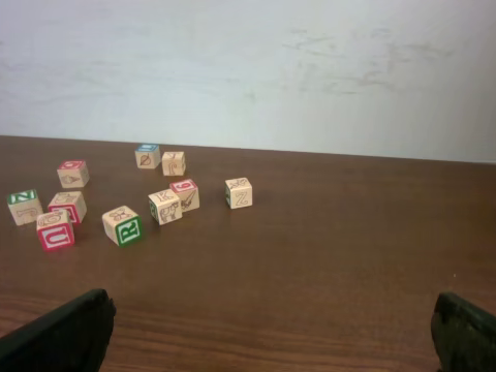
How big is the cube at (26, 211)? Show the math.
Physical size ≈ 3.9 cm
Endpoints: (21, 192), (29, 222)
Size in the image = √((29 - 21)² + (222 - 192)²) = 31 px
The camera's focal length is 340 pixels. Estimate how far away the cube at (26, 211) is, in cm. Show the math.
Distance = focal length × physical size / size in the image = 340 × 3.9 / 31 = 42.8 cm
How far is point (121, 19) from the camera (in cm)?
57.2
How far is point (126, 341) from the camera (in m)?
0.278
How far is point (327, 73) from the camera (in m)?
0.597
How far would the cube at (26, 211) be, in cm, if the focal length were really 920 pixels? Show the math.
Distance = focal length × physical size / size in the image = 920 × 3.9 / 31 = 115.7 cm
